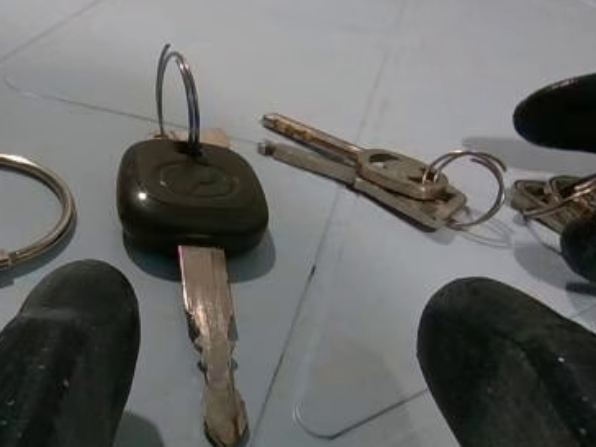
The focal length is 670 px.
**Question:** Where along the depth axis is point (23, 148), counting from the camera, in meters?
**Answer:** I'd estimate 0.162 m.

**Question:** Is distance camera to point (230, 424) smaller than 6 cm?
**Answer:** Nope.

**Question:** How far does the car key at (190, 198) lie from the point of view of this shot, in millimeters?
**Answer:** Roughly 140 mm from the viewpoint.

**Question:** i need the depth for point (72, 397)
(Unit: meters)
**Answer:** It's about 0.068 m away.

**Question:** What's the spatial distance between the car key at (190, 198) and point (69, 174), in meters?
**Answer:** It comes to 0.037 m.

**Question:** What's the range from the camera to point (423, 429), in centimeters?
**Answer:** Depth: 12.2 cm.

